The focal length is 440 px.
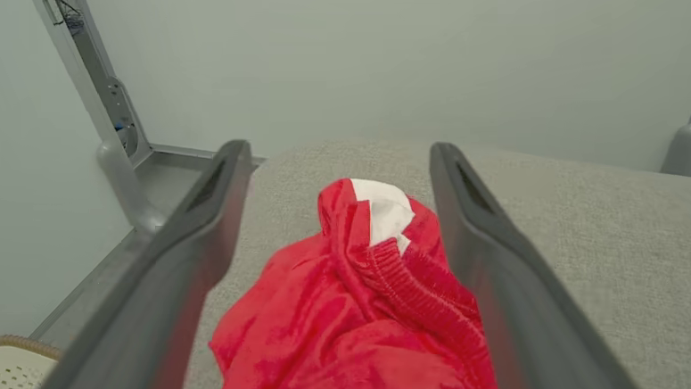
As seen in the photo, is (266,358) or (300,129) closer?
(266,358)

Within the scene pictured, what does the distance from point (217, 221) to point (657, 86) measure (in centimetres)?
66.9

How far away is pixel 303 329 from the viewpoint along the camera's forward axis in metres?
0.22

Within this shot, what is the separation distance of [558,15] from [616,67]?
0.351 feet

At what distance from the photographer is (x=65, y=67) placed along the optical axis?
57.5 cm

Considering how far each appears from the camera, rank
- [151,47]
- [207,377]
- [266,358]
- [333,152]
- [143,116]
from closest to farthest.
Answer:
[266,358] → [207,377] → [333,152] → [151,47] → [143,116]

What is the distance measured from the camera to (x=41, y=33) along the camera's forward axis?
52.7cm

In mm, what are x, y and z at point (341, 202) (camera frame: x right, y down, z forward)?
(-2, 5, 274)

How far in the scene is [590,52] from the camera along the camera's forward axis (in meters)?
0.56

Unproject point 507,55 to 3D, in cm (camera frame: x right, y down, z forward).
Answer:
(23.0, -19.6, 60.3)

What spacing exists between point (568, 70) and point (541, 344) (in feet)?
2.05

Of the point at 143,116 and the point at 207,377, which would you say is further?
the point at 143,116

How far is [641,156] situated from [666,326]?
19.62 inches

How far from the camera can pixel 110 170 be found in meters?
0.69

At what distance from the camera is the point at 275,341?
21.8cm

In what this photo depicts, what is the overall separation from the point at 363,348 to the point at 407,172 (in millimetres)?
183

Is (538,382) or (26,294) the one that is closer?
(538,382)

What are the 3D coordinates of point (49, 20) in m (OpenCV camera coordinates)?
(-0.399, -0.233, 0.535)

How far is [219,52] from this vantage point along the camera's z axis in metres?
0.76

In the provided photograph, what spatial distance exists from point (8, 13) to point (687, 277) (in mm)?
701

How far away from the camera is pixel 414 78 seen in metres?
0.68

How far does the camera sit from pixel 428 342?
21.4 cm

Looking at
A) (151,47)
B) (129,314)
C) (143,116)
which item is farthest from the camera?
(143,116)
